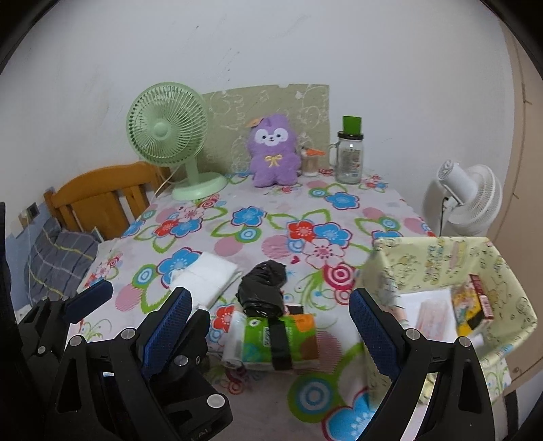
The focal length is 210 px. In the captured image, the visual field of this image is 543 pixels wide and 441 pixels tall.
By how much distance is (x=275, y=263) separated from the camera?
0.279m

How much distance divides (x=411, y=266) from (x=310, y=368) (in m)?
0.158

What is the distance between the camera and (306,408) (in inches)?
5.74

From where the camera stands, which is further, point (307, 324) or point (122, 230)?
point (122, 230)

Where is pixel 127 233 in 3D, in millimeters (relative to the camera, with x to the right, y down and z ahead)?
(-353, 1, 431)

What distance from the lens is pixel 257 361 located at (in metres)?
0.167

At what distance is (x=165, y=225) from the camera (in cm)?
44.0

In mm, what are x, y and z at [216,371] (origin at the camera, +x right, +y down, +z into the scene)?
(-58, 150, 184)

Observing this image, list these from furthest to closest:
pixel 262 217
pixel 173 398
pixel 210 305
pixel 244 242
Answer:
pixel 262 217
pixel 244 242
pixel 210 305
pixel 173 398

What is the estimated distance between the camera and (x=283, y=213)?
0.435m

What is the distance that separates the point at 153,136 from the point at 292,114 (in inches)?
15.95

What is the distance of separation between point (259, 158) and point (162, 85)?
0.319 metres

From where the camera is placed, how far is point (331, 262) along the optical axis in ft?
1.010

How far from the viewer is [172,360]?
77mm

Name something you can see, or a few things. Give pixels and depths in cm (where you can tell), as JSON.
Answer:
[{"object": "green tissue pack", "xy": [277, 336], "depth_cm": 18.6}, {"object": "crumpled black bag", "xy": [263, 288], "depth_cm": 21.5}, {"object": "yellow patterned fabric box", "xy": [441, 268], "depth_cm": 19.3}, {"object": "white fan", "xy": [465, 200]}, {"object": "folded white cloth", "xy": [207, 276], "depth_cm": 27.1}]

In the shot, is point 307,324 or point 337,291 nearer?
point 307,324

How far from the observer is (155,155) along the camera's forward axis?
1.394 ft

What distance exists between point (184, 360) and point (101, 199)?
3.147 ft
